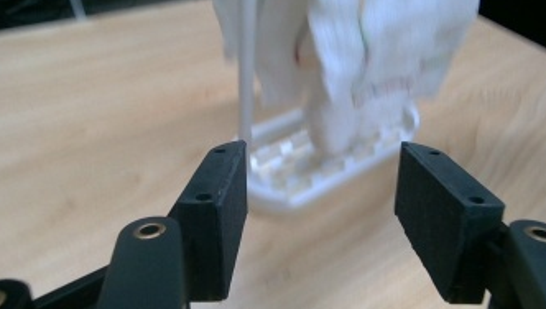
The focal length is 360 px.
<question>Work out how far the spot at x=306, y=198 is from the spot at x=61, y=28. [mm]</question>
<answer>317 mm.</answer>
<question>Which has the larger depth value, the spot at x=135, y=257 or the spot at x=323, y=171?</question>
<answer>The spot at x=323, y=171.</answer>
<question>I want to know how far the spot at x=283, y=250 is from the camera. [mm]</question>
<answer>222 mm.</answer>
